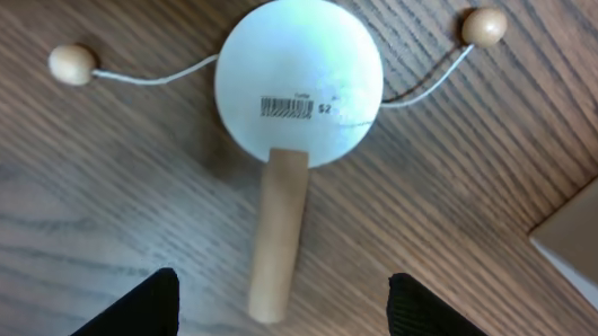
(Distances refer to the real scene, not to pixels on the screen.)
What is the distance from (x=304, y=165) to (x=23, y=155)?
9.2 centimetres

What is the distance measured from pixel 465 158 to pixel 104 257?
0.439 ft

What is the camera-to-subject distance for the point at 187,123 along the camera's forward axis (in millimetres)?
118

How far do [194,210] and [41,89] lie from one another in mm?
61

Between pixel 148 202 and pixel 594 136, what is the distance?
0.524ft

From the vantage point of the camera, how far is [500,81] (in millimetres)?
124

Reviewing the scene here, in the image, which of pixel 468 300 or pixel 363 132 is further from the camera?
pixel 468 300

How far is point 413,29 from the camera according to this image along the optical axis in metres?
0.115

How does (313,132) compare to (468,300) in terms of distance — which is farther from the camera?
(468,300)

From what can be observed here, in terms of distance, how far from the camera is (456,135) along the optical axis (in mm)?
128

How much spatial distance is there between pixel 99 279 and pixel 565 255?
0.165m

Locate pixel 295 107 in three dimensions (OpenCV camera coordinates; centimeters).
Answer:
(-0.1, -1.8, 10.9)

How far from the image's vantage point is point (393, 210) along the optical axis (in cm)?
13.5

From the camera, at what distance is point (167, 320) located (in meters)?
0.087

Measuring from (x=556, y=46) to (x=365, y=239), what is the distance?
92mm

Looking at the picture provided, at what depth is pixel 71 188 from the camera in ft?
0.396

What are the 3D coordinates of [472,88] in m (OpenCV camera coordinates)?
(0.058, -0.027, 0.123)

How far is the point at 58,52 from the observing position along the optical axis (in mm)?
100

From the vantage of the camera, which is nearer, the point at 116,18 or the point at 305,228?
the point at 116,18

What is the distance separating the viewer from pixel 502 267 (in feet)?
0.483

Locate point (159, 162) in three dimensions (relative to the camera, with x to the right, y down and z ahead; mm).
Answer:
(-47, -2, 121)
